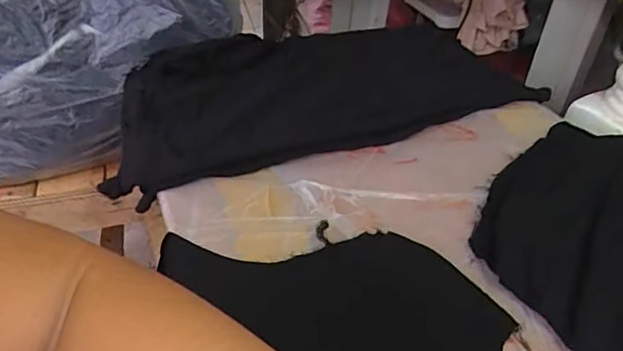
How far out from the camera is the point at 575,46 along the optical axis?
0.995 meters

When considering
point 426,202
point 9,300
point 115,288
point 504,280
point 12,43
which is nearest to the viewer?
point 9,300

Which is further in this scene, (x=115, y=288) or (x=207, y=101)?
(x=207, y=101)

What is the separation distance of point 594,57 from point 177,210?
0.898 meters

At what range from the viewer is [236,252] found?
42.8 centimetres

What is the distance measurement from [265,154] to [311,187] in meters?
0.066

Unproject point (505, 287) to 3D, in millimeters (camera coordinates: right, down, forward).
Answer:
(163, 94, 419)

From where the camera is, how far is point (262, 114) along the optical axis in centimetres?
57.7

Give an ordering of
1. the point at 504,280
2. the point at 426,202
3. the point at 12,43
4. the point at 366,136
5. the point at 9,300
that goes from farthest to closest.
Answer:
the point at 12,43
the point at 366,136
the point at 426,202
the point at 504,280
the point at 9,300

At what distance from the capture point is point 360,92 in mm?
660

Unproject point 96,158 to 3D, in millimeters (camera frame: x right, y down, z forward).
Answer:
(-333, -26, 771)

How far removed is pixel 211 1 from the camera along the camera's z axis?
684 mm

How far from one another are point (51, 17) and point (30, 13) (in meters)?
0.024

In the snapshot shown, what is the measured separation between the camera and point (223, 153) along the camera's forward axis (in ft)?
1.701

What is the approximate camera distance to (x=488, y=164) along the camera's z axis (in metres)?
0.539

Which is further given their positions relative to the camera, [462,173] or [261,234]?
[462,173]

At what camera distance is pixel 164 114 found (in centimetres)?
57.6

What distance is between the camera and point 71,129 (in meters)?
0.717

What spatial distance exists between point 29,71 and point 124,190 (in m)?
0.294

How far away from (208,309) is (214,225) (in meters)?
0.208

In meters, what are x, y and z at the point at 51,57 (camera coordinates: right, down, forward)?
(-0.355, -0.160, 0.679)

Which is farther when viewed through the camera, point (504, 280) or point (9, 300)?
point (504, 280)

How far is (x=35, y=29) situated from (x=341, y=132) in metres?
0.435
